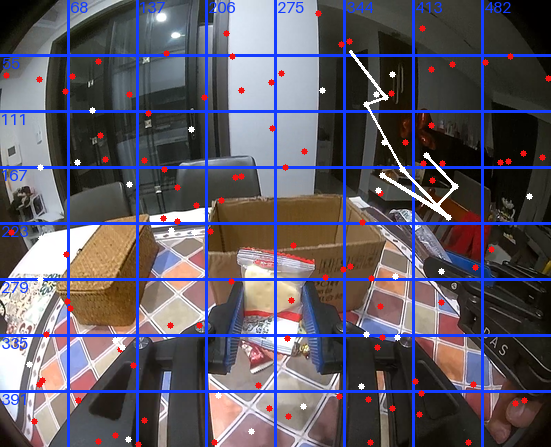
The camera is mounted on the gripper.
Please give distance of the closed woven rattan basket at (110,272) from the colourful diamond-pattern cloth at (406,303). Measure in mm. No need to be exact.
Around 540 millimeters, point to point.
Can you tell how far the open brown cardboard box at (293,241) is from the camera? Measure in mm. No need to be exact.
About 410 millimeters from the camera.
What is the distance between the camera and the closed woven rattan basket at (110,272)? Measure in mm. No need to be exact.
274 millimeters or so.
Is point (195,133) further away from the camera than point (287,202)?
Yes.
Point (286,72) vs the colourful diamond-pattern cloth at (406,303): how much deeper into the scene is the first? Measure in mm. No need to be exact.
735 millimeters.
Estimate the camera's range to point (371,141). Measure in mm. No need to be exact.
Depth: 2286 millimeters.
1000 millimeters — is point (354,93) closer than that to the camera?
No.
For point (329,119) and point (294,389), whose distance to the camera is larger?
I'd go with point (329,119).
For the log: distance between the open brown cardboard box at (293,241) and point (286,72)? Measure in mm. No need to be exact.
Best guess: 1245 millimeters.
